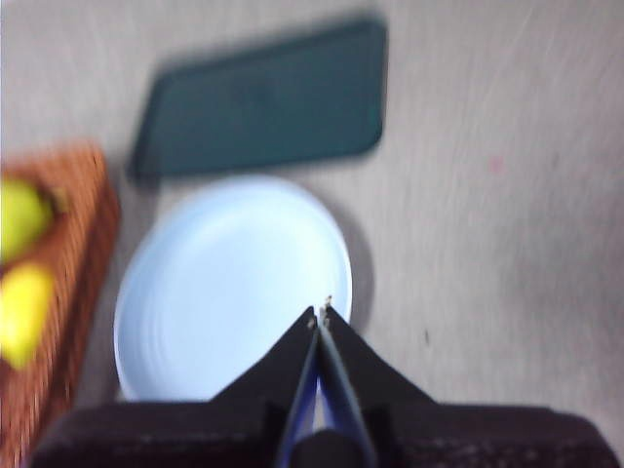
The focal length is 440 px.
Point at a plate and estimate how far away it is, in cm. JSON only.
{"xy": [235, 283], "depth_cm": 36.0}
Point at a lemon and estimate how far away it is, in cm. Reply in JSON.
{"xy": [24, 312], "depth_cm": 36.7}
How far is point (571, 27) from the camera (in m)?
0.333
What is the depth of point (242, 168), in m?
0.393
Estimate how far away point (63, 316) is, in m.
0.338
